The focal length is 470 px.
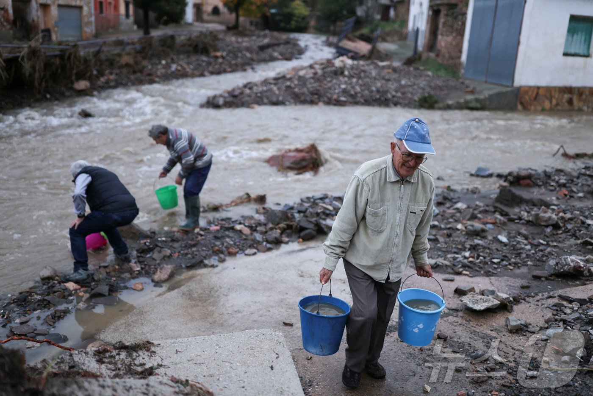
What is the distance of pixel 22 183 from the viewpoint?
8.18m

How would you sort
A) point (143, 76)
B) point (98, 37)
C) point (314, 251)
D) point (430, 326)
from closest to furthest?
point (430, 326)
point (314, 251)
point (143, 76)
point (98, 37)

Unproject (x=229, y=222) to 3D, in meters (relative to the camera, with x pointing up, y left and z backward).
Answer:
(-0.34, 0.95, -6.58)

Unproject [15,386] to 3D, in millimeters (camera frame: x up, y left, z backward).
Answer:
(-704, 1051, -1745)

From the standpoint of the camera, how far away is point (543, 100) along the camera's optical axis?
53.9 ft

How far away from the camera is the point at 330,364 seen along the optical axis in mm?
3229

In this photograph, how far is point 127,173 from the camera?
29.6ft

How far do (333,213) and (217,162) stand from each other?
13.0ft

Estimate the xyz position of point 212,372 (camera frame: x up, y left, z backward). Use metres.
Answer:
(-1.04, 0.50, -2.78)

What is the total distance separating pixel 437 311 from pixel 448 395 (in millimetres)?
564

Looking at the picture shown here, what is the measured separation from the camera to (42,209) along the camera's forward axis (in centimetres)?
710

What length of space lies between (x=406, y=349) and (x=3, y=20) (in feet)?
59.5

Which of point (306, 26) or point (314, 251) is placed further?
point (306, 26)

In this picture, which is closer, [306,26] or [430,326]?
[430,326]

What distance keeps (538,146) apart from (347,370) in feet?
35.7

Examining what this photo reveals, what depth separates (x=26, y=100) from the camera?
1365 centimetres

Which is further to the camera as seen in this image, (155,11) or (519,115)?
(155,11)

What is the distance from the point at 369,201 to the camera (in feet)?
8.95

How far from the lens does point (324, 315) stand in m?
2.92

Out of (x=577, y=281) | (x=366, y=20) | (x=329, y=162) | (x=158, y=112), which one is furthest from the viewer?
(x=366, y=20)

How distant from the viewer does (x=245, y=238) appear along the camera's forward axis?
607 centimetres

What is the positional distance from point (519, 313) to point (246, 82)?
678 inches

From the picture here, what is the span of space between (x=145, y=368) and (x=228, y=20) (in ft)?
134
